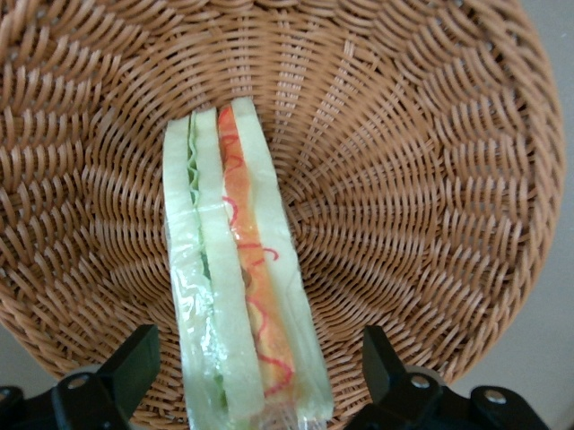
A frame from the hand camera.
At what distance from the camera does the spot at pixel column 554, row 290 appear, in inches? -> I'd say 9.7in.
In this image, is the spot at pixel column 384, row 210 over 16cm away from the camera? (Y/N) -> Y
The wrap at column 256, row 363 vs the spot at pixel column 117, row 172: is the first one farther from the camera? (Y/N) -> N
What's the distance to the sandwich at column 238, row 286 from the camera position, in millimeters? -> Maybe 129mm.
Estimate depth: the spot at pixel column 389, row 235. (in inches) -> 8.6in from the camera.
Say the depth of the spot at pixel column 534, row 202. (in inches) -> I'd estimate 6.7in.
